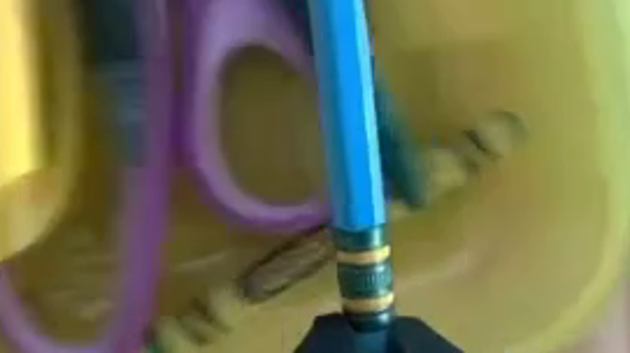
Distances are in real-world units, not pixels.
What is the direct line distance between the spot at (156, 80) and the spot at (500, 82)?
~6.8 cm.
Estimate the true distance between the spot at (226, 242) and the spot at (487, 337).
~5.8 cm.
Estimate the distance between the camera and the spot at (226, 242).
~14.4 cm.
